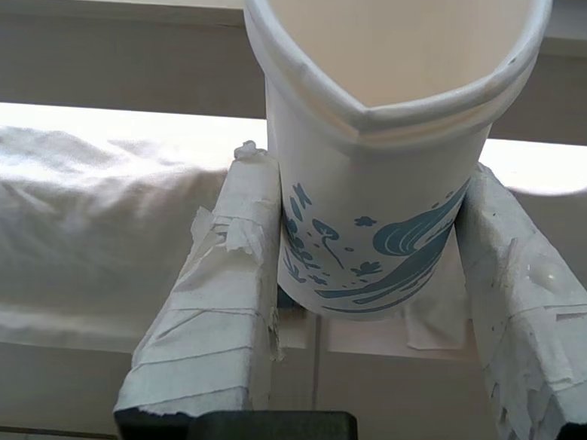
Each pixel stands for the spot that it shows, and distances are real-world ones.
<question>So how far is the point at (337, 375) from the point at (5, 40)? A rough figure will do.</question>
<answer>Approximately 0.61 metres.</answer>
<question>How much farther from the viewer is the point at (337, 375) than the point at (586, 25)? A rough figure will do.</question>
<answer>It's 0.39 metres deeper.</answer>
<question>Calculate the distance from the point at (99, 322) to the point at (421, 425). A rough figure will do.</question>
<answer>~0.57 metres</answer>
